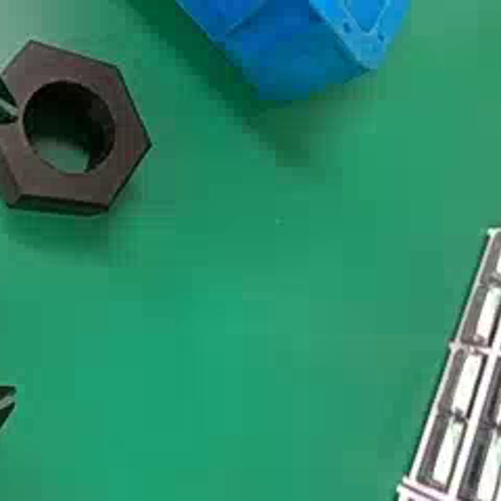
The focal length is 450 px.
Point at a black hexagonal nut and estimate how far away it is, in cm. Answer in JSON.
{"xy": [53, 78], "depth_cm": 24.0}
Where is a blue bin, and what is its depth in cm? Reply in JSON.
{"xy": [301, 44], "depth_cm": 31.0}
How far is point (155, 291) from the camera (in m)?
0.329
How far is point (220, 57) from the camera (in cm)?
35.9
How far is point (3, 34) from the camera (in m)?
0.275
